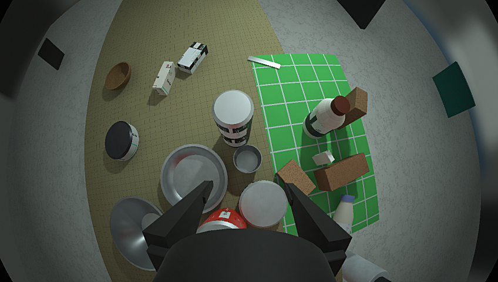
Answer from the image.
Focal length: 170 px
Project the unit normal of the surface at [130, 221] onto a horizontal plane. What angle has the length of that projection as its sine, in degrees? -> about 55°
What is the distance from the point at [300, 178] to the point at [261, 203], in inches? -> about 3 inches
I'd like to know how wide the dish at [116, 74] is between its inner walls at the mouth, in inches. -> about 3 inches
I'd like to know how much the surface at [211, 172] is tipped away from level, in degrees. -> about 0°
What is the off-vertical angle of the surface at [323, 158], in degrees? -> about 0°
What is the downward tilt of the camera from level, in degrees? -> about 77°
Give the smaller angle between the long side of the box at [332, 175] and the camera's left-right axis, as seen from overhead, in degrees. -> about 18°
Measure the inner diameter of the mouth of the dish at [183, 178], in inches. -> about 5 inches
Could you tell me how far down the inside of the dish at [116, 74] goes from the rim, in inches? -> about 1 inch
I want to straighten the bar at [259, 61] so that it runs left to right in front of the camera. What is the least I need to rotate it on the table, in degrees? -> about 18°
